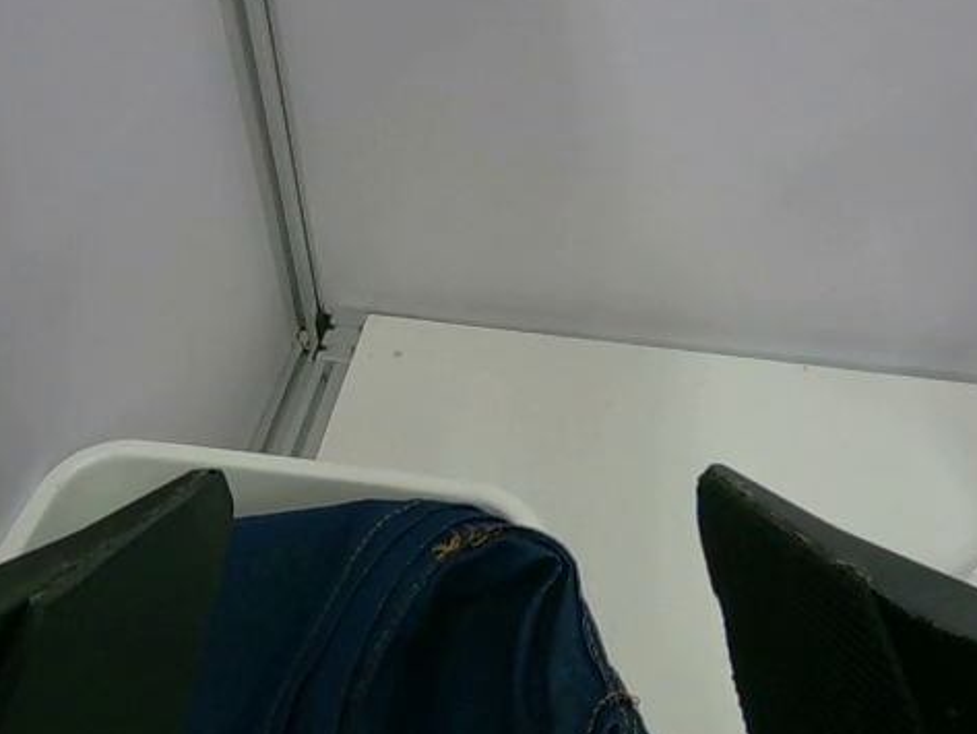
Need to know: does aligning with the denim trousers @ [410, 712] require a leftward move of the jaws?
yes
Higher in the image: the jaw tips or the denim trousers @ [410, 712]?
The jaw tips are higher in the image.
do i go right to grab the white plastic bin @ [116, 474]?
no
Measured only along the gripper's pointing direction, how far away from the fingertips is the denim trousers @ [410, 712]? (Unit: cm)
2.6 centimeters along the approach axis.
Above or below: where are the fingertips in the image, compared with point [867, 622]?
In the image, the fingertips are above point [867, 622].
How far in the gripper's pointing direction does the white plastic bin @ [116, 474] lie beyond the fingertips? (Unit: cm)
16.9 centimeters forward.
